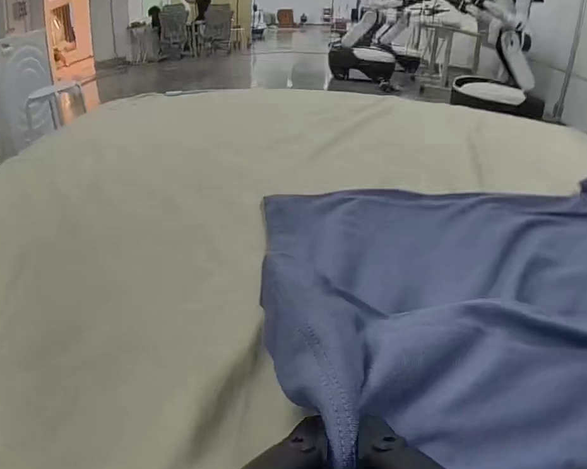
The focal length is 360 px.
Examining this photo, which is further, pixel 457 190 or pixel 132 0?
pixel 132 0

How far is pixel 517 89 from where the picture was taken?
2.221m

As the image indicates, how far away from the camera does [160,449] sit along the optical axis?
0.557ft

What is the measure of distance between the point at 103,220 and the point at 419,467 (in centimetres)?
40.9

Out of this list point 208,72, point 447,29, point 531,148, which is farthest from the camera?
point 208,72

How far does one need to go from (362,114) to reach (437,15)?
14.885 feet

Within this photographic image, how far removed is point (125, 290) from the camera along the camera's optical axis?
28.4cm

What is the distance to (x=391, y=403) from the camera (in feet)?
0.529

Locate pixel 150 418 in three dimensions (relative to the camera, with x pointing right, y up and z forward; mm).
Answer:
(-89, -106, 186)

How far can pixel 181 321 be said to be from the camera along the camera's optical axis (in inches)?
10.00

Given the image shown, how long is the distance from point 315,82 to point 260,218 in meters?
3.874

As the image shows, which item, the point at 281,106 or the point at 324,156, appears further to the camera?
the point at 281,106

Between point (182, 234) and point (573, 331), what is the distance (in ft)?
1.154

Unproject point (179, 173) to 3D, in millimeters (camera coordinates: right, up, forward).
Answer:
(-161, 87, 489)

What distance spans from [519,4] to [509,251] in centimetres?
256.6

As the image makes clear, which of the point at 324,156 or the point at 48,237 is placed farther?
the point at 324,156

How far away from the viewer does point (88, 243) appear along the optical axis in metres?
0.347

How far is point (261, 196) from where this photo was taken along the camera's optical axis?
42.0 cm

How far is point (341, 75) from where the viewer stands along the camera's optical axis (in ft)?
12.119

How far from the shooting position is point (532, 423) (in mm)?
145

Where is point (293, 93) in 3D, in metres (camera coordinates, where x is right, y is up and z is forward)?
(-0.007, 0.383, 0.933)

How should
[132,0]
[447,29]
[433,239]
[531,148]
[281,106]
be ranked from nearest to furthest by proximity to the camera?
[433,239], [531,148], [281,106], [447,29], [132,0]

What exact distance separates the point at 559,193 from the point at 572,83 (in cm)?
340.0
